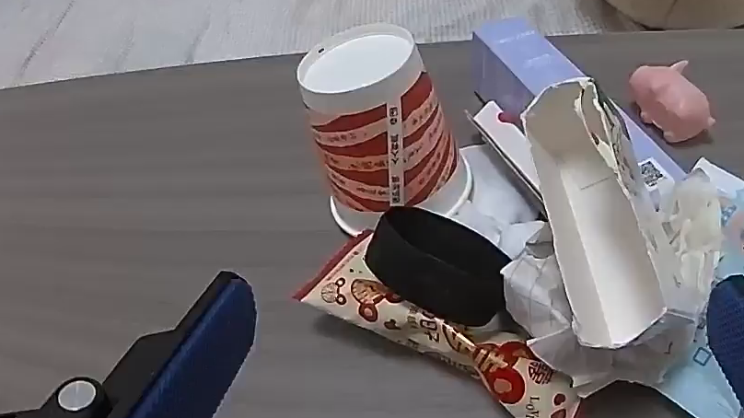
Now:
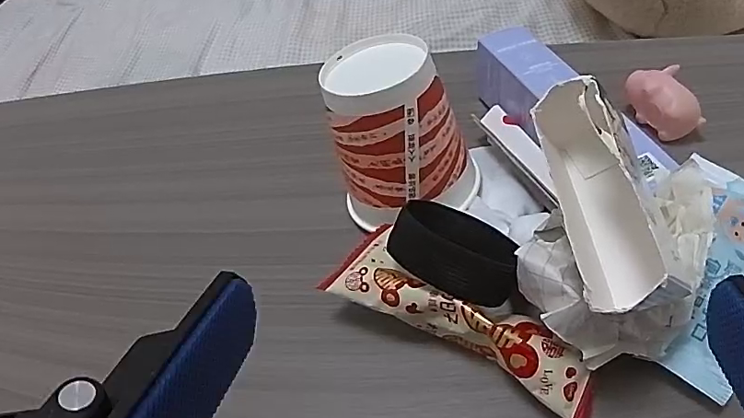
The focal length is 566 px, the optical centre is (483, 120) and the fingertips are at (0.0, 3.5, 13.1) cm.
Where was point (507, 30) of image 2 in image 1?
[508, 20]
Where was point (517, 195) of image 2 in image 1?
[510, 200]
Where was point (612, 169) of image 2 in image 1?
[610, 181]
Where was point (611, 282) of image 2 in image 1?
[606, 306]
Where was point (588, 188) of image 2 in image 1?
[584, 199]
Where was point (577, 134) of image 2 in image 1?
[573, 142]
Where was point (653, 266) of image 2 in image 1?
[651, 294]
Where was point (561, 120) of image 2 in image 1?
[555, 125]
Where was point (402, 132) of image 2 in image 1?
[384, 133]
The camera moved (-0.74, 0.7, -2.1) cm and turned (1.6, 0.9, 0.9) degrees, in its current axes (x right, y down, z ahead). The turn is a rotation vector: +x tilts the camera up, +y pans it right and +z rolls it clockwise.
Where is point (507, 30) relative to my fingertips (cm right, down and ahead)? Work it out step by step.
In image 1: (508, 20)
Lens distortion: small
With the camera's turn undone = (508, 20) rotated by (-1.6, -0.9, -0.9) degrees = (498, 36)
Disparity in x = 498 − 507 = -9 px, too small to triangulate
Depth ≈ 33.8 cm
Right of the camera = (x − centre x) × depth ÷ focal length = (507 − 483) × 33.8 ÷ 566 = 1.4 cm
Down from the camera = (y − centre y) × depth ÷ focal length = (30 − 120) × 33.8 ÷ 566 = -5.4 cm
Offset = (right, down, depth) − fingertips = (1.4, -5.4, 33.8) − (0.0, 3.5, 13.1) = (1.4, -8.9, 20.7) cm
If I closed now, would that point be between the fingertips? no
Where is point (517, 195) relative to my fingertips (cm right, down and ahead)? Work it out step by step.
In image 1: (510, 200)
Lens distortion: small
With the camera's turn undone = (510, 200) rotated by (-1.6, -0.9, -0.9) degrees = (503, 216)
Disparity in y = 216 − 195 = 21 px
Pixels from centre = 216 − 120 = 96 px
Depth = (focal length × move down − pixels from centre × move ahead) ÷ disparity = (566 × 0.7 − 96 × (-2.1)) ÷ 21 = (396.2 − (-201.6)) ÷ 21 = 597.8 ÷ 21 = 28.5 cm
Right of the camera = (x − centre x) × depth ÷ focal length = (517 − 483) × 28.5 ÷ 566 = 1.7 cm
Down from the camera = (y − centre y) × depth ÷ focal length = (195 − 120) × 28.5 ÷ 566 = 3.8 cm
Offset = (right, down, depth) − fingertips = (1.7, 3.8, 28.5) − (0.0, 3.5, 13.1) = (1.7, 0.3, 15.4) cm
If I closed now, would that point be between the fingertips? no
